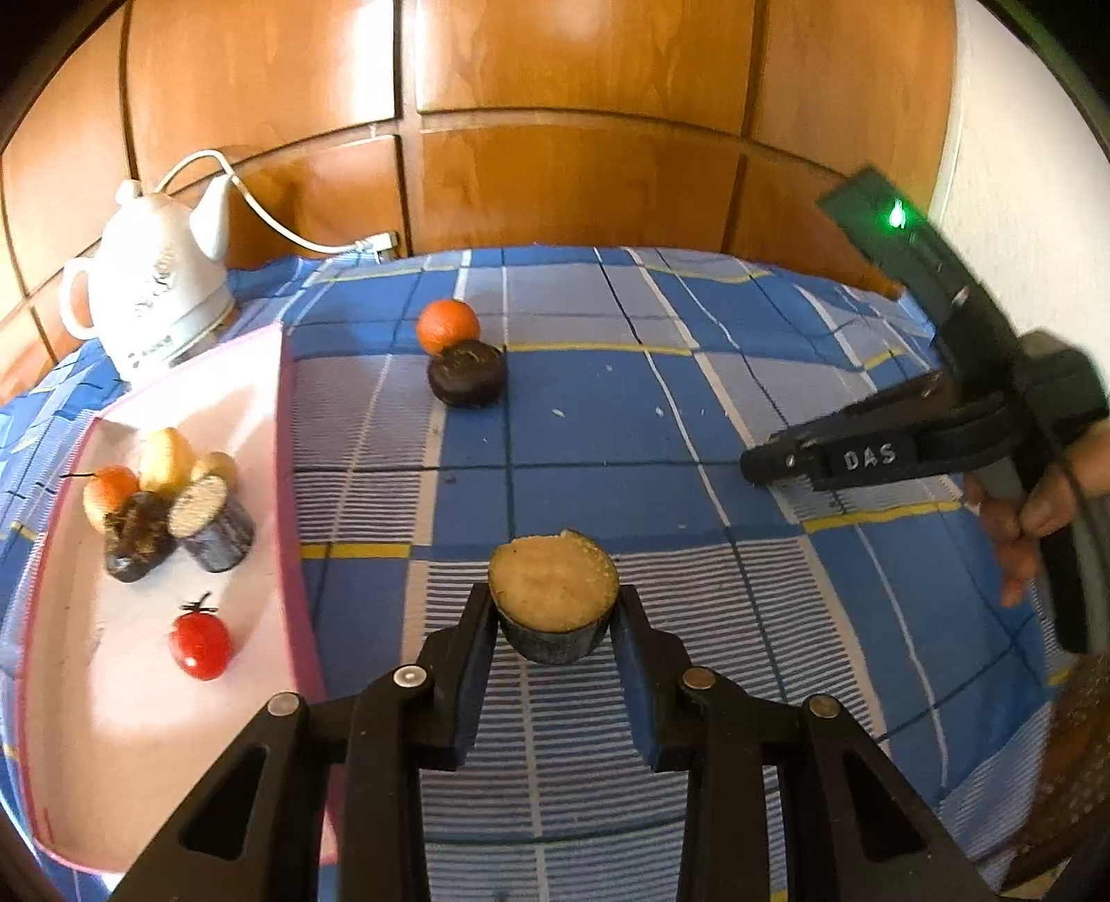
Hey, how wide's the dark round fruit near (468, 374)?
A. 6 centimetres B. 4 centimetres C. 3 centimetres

B. 4 centimetres

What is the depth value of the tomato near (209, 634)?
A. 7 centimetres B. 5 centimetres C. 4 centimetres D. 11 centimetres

D. 11 centimetres

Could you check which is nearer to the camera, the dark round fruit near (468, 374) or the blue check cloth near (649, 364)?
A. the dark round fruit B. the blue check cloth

A. the dark round fruit

